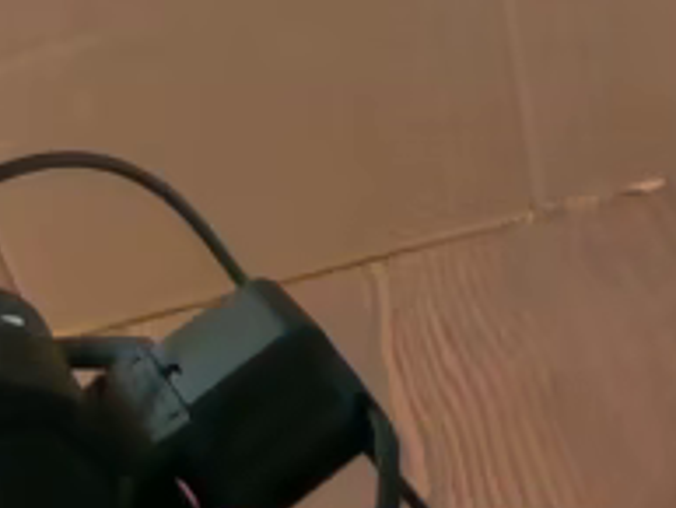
Q: How much distance separates the camera from point <632, 376> in m? Roughly is fine.
A: about 0.69 m
Q: What's the depth to point <628, 8> in m? Roughly is fine.
A: about 0.79 m
Q: What's the depth of point <502, 506> in this frame in m? Roughly is fine.
A: about 0.62 m
